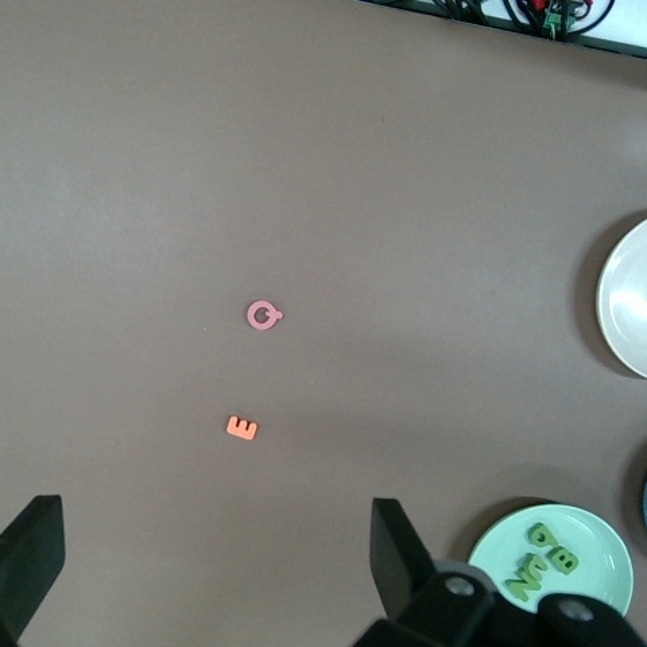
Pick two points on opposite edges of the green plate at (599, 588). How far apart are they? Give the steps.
Physical size ≈ 18.6 cm
Opposite edges: (471, 554), (631, 561)
Size in the image = sqrt((631 - 471)^2 + (561 - 554)^2) = 160 px
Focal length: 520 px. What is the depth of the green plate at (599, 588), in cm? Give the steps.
Depth = focal length * physical size / size in the image = 520 * 18.6 / 160 = 60.5 cm
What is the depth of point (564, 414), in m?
0.611
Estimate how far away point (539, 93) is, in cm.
57.4
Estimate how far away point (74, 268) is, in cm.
58.8
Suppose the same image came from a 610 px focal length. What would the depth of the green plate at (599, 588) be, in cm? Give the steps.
Depth = focal length * physical size / size in the image = 610 * 18.6 / 160 = 70.9 cm
